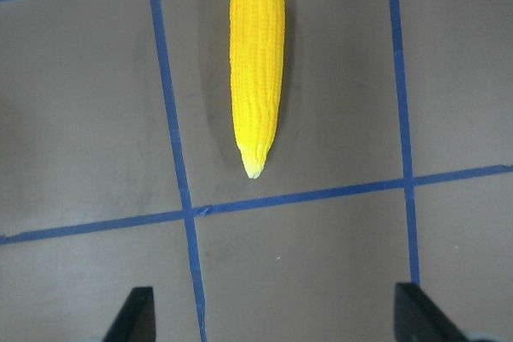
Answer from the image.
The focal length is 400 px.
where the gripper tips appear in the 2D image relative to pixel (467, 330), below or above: above
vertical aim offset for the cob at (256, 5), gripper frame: 0.164 m up
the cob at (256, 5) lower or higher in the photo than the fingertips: higher
